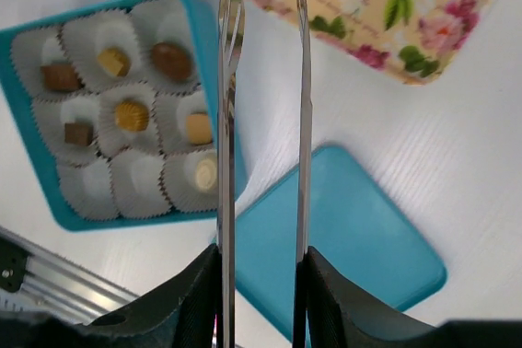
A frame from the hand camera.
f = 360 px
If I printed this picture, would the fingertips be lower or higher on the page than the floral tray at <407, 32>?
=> The fingertips are lower in the picture.
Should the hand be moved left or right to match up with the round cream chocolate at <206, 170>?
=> Should be left.
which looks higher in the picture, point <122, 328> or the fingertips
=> In the picture, the fingertips appear higher than point <122, 328>.
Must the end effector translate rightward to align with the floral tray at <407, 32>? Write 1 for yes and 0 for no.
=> 1
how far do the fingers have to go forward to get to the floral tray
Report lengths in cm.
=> Still 20.8cm.
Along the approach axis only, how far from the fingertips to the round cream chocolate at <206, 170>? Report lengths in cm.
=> 16.6cm.
